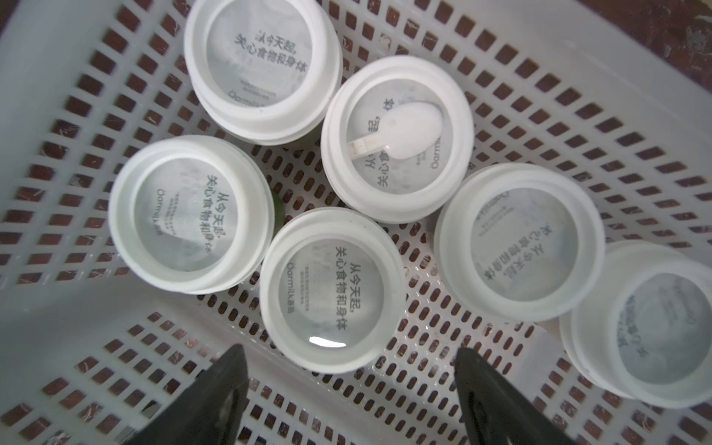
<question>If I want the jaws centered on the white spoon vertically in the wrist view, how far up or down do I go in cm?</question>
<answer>up 6.7</answer>
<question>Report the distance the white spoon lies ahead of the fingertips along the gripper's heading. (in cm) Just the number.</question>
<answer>5.7</answer>
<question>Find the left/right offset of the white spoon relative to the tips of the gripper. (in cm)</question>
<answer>right 2.1</answer>
